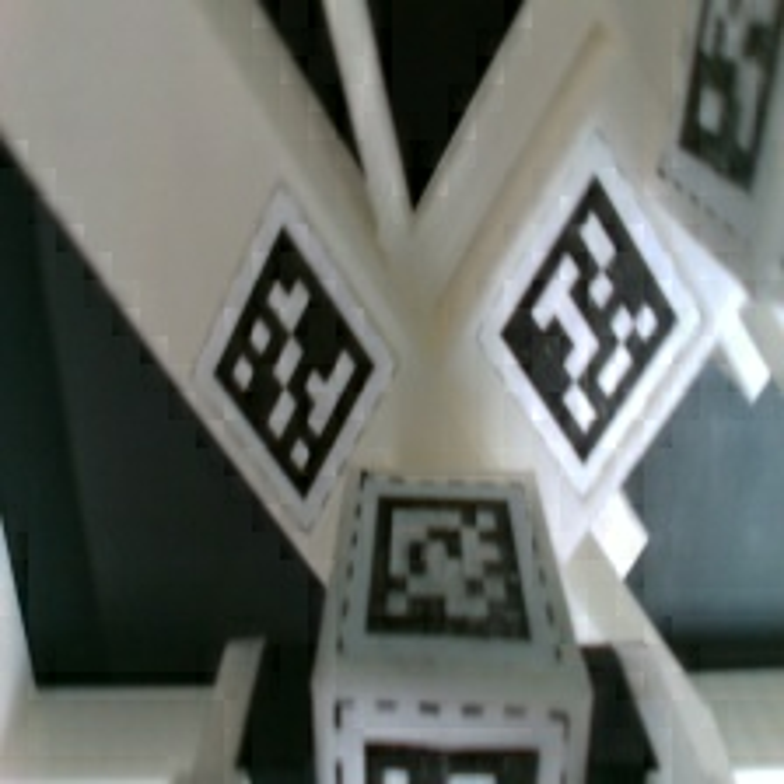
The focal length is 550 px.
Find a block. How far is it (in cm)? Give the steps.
Position in the image: (446, 652)
Opposite edges: (323, 628), (568, 628)
Size in pixels = 568 − 323 = 245 px
Actual size ≈ 2.8 cm
Depth = focal length × actual size ÷ size in pixels = 550 × 2.8 ÷ 245 = 6.3 cm
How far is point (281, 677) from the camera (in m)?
0.075
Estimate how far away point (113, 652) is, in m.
0.232
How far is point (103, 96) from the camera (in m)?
0.091
